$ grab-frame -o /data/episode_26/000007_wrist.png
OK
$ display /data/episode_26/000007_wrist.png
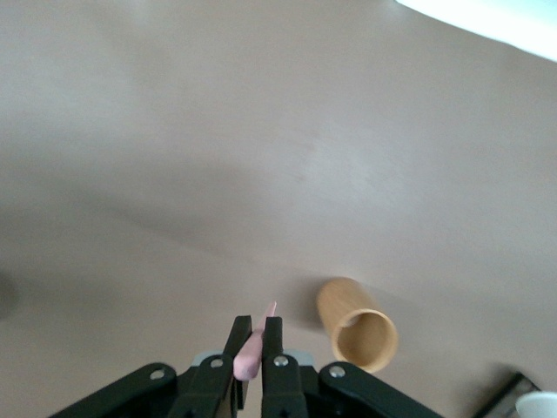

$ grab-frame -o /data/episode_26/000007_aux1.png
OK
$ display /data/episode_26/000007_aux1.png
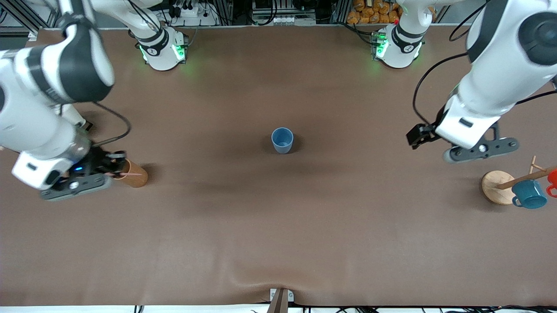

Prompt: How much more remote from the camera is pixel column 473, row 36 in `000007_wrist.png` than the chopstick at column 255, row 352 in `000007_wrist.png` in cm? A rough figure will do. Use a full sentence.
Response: Seen from the camera, pixel column 473, row 36 in `000007_wrist.png` lies further off than the chopstick at column 255, row 352 in `000007_wrist.png` by about 35 centimeters.

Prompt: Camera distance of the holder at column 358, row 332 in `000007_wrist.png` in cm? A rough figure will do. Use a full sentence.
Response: The holder at column 358, row 332 in `000007_wrist.png` lies at roughly 49 centimeters from the camera.

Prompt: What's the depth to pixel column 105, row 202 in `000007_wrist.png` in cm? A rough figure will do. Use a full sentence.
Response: The z-distance from the camera to pixel column 105, row 202 in `000007_wrist.png` is 49 centimeters.

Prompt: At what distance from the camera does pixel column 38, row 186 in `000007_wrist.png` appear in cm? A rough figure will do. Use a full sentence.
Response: From where the picture was taken, pixel column 38, row 186 in `000007_wrist.png` is about 49 centimeters away.

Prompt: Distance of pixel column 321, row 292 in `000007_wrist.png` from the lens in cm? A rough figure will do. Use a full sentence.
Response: Looking through the camera, pixel column 321, row 292 in `000007_wrist.png` is about 52 centimeters away.

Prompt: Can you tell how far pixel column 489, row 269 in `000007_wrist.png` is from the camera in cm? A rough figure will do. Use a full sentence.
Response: From the lens, pixel column 489, row 269 in `000007_wrist.png` is about 53 centimeters away.

